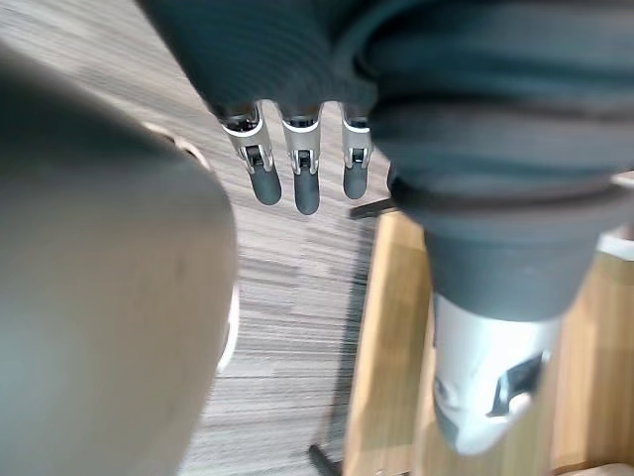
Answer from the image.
what is distance of point [352, 106] to the camera
In metres, please. Number only. -> 0.095
Please report the distance between the lens and point [484, 396]. In metres, please. Number only. -> 0.069
Hey, which is nearer the camera, point [371, 272] or point [467, 149]? -> point [467, 149]
Tell me how far into the scene point [75, 19] sits, measured from the camera. In metres, please. Number only. -> 0.442
Is point [213, 42] nearer the camera than point [281, 303], or is it the reverse? -> point [213, 42]
How far are point [281, 303] and point [371, 272] from each other (metres)? Number only. -> 0.196
Give me the direct distance from point [75, 19] to point [467, 149]. In metres, please. Number only. -> 0.649
